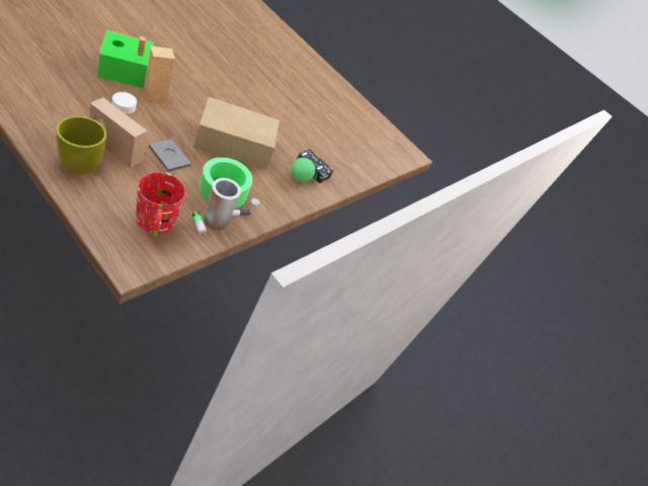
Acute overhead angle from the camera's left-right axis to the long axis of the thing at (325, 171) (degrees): 42°
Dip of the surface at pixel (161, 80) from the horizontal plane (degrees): 90°
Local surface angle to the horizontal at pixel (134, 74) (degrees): 90°
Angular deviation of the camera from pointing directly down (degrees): 46°
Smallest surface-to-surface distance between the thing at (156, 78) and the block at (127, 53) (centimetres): 0.8 centimeters
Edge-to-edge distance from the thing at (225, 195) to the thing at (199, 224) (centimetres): 0.6 centimeters
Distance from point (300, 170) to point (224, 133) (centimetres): 18.1 centimeters
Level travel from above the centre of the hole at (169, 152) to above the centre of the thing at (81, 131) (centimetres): 17.8 centimeters
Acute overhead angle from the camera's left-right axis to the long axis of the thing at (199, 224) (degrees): 65°
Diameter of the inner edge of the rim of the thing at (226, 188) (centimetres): 4.3 centimeters
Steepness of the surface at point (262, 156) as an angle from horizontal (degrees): 90°
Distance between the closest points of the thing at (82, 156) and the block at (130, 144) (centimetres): 2.5 centimeters
